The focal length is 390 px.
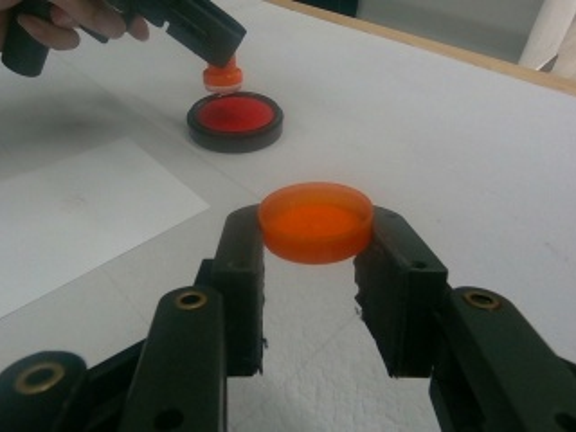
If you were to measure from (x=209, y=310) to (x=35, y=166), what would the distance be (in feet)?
0.783

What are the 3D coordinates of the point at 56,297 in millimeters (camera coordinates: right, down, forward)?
(-105, 37, 173)

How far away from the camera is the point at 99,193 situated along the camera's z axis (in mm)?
228

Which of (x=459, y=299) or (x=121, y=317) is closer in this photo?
(x=459, y=299)

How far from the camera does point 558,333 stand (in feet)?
0.554

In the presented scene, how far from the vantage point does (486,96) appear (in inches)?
13.52

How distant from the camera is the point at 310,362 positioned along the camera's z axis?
0.511 feet

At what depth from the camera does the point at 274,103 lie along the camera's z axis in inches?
11.48

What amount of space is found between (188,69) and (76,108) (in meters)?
0.110

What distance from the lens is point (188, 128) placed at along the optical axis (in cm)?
28.7

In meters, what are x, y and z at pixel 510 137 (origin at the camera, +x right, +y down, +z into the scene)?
(0.163, -0.058, 0.291)

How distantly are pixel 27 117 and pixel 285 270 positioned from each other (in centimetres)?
24.3

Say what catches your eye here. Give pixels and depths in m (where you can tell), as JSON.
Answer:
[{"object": "orange lid", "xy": [314, 220]}, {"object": "paper", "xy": [22, 243], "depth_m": 0.197}, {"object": "stamp", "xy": [222, 78], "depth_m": 0.249}]

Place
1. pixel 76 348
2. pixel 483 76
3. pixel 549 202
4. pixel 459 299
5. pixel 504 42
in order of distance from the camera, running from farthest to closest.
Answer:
pixel 504 42
pixel 483 76
pixel 549 202
pixel 76 348
pixel 459 299

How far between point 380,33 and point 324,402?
0.506 meters

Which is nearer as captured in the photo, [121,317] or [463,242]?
[121,317]

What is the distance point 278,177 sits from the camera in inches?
9.67

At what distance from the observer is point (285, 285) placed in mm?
184
